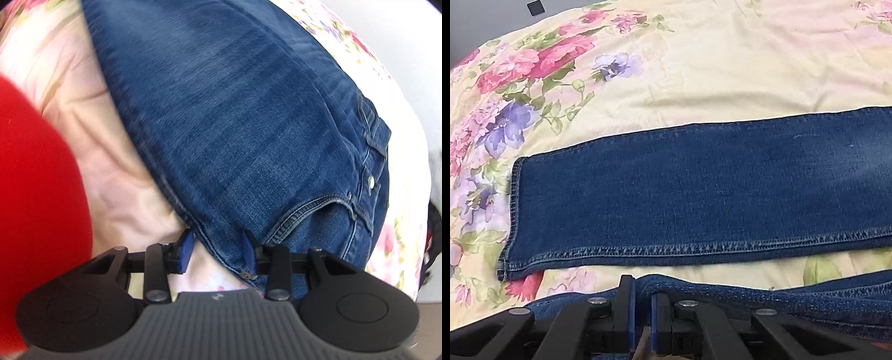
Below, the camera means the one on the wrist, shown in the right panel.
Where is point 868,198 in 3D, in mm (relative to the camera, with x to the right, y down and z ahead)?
(212, 16, 341)

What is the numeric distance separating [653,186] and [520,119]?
0.266 m

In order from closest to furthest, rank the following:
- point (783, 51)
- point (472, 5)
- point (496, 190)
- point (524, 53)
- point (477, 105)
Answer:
1. point (496, 190)
2. point (783, 51)
3. point (477, 105)
4. point (524, 53)
5. point (472, 5)

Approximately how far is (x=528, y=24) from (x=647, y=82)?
1.832 metres

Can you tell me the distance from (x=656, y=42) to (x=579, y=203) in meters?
0.341

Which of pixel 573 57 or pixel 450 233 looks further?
pixel 573 57

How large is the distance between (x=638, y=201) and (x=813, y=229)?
0.185 meters

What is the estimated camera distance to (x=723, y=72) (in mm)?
507

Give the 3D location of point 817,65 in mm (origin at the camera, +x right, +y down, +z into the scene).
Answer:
(220, -172, 486)

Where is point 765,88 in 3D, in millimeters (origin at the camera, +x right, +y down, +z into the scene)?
(130, -124, 469)

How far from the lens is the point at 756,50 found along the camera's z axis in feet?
1.738

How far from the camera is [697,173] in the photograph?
39.7 centimetres

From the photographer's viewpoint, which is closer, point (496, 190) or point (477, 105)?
point (496, 190)

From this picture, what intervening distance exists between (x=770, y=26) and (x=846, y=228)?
0.391 m

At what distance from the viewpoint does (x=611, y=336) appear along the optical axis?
0.310 ft

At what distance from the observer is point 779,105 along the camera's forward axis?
1.470 feet

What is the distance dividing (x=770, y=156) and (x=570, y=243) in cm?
24.2

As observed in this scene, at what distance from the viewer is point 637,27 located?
642mm

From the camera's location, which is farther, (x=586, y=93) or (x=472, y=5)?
(x=472, y=5)

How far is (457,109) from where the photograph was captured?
23.39 inches

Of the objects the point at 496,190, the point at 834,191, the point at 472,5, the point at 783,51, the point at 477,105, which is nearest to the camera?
the point at 834,191

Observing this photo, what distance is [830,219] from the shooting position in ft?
1.102

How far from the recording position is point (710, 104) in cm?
47.1
